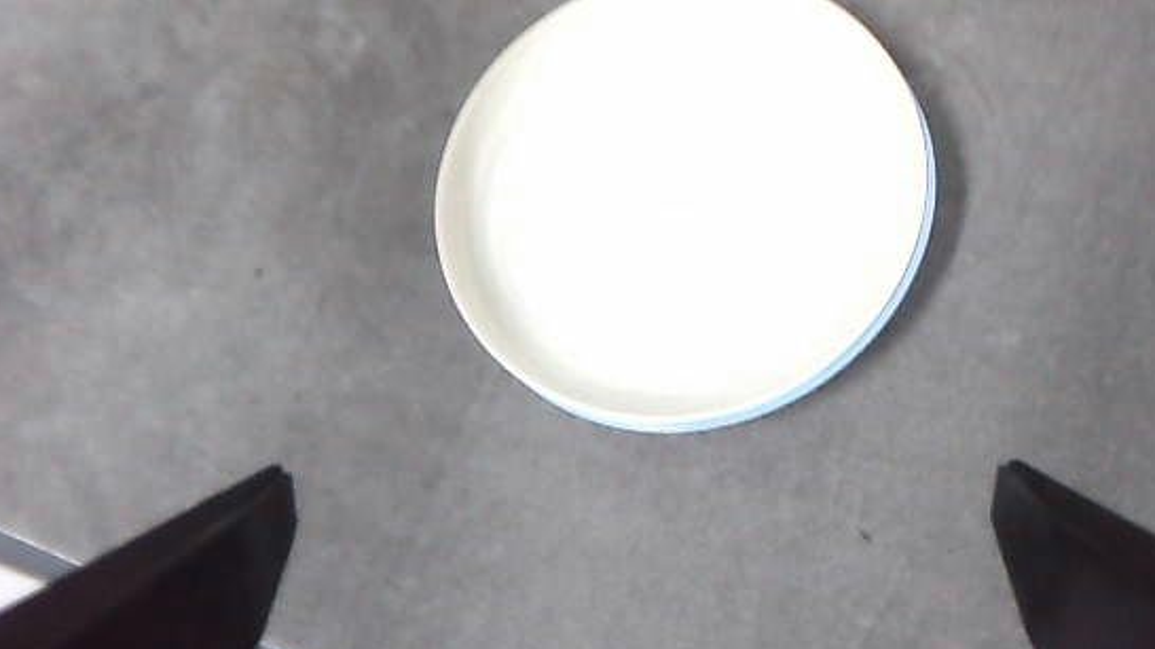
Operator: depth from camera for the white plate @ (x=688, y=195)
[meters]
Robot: 0.416m.
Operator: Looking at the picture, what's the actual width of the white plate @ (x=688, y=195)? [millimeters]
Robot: 204mm.
